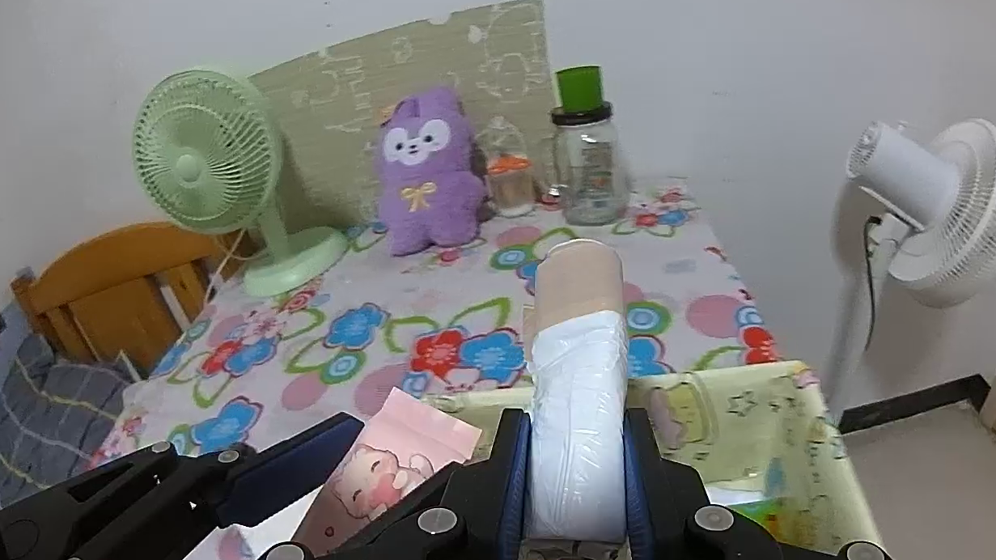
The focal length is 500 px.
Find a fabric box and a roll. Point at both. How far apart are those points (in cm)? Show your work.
Fabric box: pixel (787, 392), depth ≈ 22.4 cm
Roll: pixel (577, 392), depth ≈ 11.6 cm
Difference in the image plane ≈ 10.6 cm
Depth difference = 22.4 − 11.6 = 10.8 cm
Total distance = √(difference in the image plane² + depth difference²) = √(10.6² + 10.8²) = 15.1 cm
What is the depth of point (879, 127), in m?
0.54
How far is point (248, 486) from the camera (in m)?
0.11
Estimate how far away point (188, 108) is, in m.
0.41
